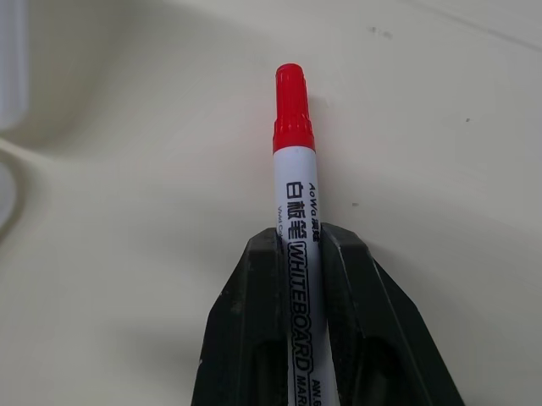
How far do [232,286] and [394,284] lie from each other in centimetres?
3.4

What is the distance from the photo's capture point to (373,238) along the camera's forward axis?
4.71 inches

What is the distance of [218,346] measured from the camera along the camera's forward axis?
0.198 feet

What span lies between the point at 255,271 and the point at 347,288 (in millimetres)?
20

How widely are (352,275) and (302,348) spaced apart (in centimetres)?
2.7

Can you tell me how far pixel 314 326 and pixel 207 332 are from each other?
0.033 m

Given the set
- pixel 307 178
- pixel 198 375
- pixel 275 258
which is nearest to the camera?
pixel 198 375

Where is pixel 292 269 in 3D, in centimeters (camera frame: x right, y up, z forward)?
(0.7, -1.8, 8.9)

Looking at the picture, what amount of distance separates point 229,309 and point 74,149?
9.9 centimetres

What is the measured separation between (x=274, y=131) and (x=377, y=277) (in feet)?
0.185

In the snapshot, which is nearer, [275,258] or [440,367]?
[440,367]

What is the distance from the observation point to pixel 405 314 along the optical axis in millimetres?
64

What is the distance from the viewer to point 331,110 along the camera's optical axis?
13.1 cm

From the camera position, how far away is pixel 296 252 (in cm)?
9.0

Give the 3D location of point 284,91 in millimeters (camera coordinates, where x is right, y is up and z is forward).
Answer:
(6, 35, 106)

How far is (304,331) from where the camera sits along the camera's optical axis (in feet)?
0.277

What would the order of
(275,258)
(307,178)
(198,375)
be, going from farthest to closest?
(307,178)
(275,258)
(198,375)

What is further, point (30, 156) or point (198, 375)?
point (30, 156)

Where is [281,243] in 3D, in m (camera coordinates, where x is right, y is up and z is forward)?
(0.004, -0.011, 0.092)

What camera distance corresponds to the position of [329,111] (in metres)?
0.131

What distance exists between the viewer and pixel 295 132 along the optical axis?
101 millimetres

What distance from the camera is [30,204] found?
0.118 metres

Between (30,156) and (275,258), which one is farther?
(30,156)
